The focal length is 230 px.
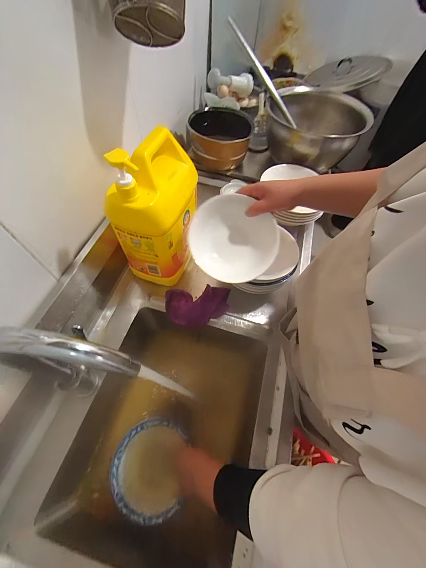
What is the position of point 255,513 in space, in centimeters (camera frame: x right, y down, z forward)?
(4.6, 24.4, 25.0)

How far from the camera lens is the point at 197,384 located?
0.613m

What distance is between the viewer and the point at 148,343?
0.630 m

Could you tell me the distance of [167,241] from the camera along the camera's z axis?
0.440 metres

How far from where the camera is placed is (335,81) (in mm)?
1160

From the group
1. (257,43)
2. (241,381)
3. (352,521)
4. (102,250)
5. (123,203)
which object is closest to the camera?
(352,521)

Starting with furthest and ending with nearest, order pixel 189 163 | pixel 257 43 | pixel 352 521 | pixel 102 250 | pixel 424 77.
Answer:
pixel 257 43, pixel 424 77, pixel 102 250, pixel 189 163, pixel 352 521

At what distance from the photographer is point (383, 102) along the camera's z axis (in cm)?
111.6

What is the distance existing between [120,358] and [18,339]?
0.086m

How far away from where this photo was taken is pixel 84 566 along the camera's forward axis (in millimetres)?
348

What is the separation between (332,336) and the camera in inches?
9.32

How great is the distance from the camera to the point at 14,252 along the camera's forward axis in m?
0.347

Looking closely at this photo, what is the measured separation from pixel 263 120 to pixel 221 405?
929 millimetres

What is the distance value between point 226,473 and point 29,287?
435mm

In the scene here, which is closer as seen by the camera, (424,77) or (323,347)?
(323,347)

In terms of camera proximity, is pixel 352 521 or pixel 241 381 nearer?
pixel 352 521

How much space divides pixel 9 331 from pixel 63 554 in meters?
0.394

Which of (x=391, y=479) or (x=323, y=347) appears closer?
(x=391, y=479)

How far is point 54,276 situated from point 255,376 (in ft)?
1.687

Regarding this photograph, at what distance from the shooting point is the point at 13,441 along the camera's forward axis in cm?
42.7

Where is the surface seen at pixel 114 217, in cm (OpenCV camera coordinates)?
(-17.2, -11.5, 40.8)

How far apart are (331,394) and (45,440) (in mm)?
512

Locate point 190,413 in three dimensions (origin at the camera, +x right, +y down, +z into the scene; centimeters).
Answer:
(-5.5, 31.7, 57.3)
